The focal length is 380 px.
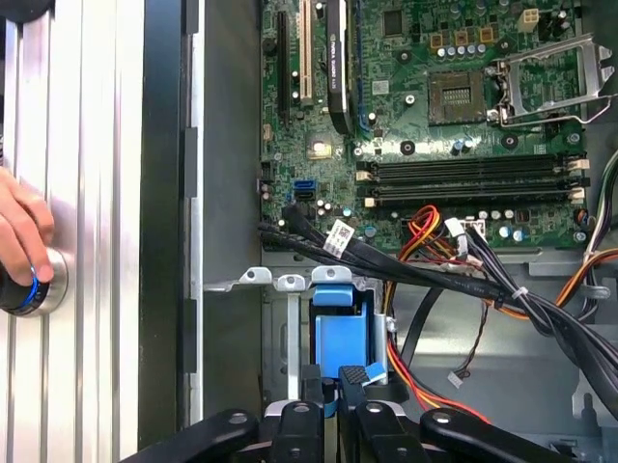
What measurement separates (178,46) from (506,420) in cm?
33.0

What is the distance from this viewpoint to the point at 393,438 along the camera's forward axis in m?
0.094

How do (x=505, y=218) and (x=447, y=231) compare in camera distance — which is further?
(x=505, y=218)

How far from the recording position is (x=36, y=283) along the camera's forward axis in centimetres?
34.5

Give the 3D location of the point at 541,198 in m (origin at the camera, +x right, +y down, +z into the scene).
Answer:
(0.167, -0.027, 0.271)

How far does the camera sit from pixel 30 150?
0.393 meters

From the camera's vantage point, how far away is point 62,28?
0.395 m

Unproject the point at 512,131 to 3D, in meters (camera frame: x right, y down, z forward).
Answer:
(0.154, -0.078, 0.285)

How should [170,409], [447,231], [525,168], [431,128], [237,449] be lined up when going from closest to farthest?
[237,449] → [170,409] → [447,231] → [525,168] → [431,128]

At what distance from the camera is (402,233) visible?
0.293m

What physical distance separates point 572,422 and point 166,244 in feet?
1.024

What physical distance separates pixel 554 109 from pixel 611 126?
49mm

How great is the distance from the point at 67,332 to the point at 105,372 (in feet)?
0.188

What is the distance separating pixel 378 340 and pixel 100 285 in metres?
0.303

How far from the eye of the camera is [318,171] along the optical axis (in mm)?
312

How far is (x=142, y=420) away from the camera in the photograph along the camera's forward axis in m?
0.160

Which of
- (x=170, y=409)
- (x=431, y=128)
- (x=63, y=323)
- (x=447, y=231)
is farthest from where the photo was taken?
(x=63, y=323)

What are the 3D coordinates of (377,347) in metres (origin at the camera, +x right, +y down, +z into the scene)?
(0.031, 0.050, 0.170)

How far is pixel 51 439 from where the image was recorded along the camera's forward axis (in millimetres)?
367

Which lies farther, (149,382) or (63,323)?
(63,323)

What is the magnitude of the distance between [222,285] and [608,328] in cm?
22.8

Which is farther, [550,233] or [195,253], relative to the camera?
[550,233]

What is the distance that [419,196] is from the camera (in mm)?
284
